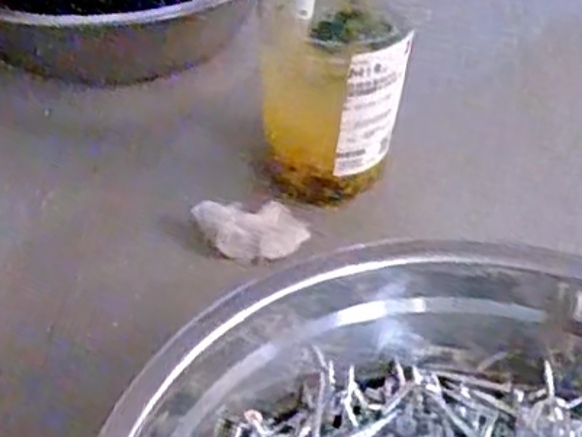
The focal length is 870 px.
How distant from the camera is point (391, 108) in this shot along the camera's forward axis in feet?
1.358

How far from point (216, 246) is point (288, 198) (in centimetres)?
4.5

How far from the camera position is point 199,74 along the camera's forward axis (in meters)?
0.530

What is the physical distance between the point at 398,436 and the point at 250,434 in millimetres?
53

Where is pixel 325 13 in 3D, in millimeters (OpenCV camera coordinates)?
(17, -100, 424)

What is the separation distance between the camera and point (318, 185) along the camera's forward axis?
17.13 inches

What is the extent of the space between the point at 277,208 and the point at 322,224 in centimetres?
2.4

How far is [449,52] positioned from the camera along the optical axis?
1.801ft

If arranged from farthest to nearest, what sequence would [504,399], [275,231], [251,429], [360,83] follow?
[275,231], [360,83], [504,399], [251,429]

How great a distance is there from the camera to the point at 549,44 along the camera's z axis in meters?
0.563

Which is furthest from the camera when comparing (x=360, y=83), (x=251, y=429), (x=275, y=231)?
(x=275, y=231)

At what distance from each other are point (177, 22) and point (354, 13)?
0.128 metres

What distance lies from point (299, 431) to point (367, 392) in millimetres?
35

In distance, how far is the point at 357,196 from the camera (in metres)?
0.442

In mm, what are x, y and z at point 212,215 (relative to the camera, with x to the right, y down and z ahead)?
(-38, -1, 415)

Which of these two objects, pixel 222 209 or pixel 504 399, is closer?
pixel 504 399

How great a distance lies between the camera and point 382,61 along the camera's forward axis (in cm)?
38.5

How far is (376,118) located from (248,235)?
8.3 cm

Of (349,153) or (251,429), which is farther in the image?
(349,153)

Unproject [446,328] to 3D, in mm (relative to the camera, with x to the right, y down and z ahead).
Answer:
(64, 46, 364)

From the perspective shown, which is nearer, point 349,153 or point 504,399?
point 504,399

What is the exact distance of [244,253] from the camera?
1.373ft

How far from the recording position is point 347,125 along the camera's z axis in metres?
0.406
